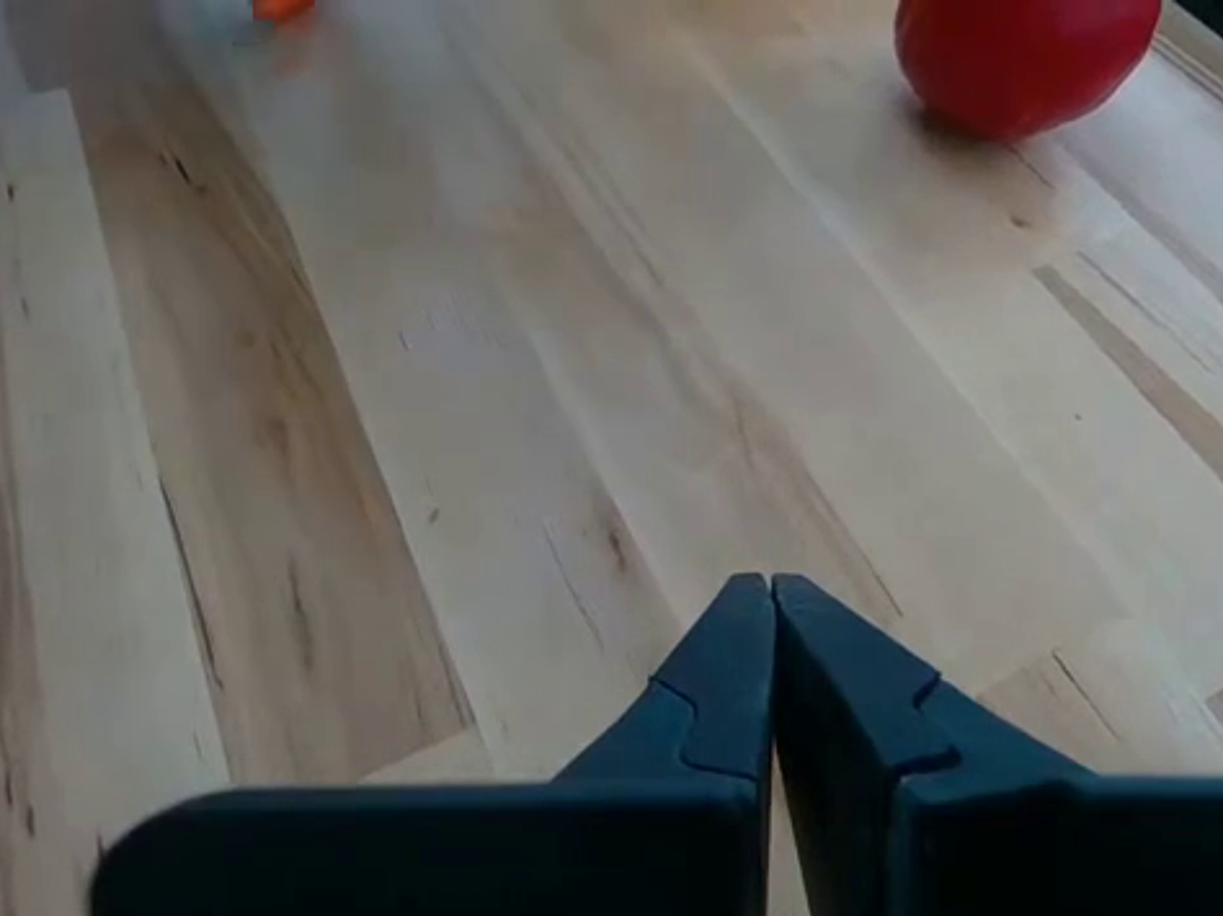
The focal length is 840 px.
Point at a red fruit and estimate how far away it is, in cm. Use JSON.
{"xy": [1015, 63], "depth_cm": 22.4}
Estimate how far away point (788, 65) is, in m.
0.274
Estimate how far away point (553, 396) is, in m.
0.201
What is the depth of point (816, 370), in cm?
21.0
